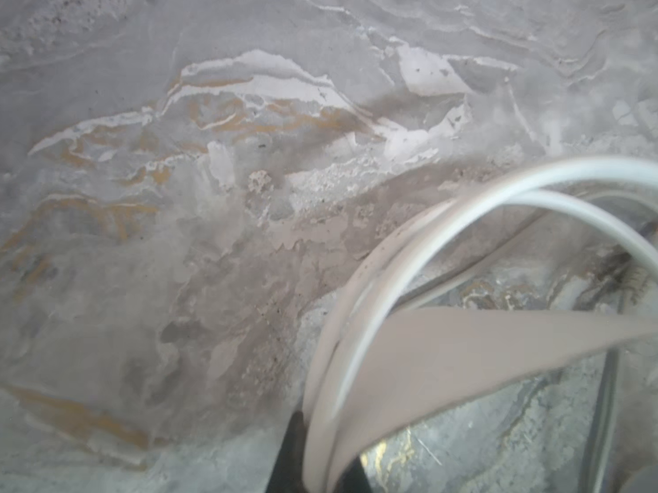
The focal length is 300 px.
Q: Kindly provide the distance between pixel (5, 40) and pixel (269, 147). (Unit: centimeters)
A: 9.3
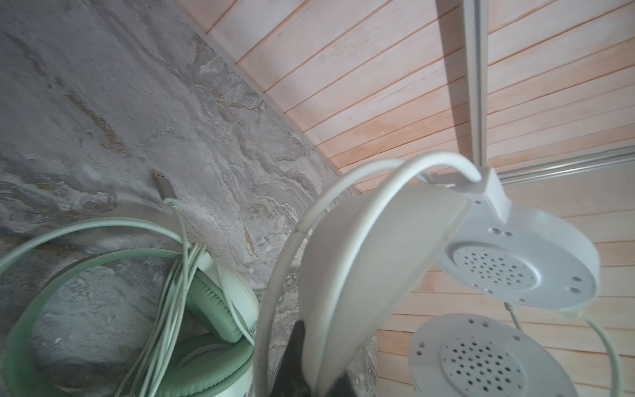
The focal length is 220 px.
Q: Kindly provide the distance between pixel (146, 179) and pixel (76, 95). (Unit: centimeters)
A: 9.8
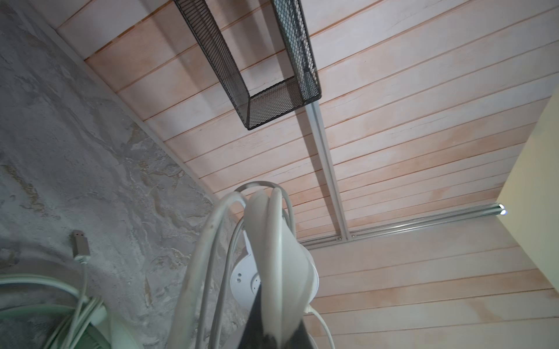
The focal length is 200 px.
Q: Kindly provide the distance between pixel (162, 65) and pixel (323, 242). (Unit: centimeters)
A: 85.5
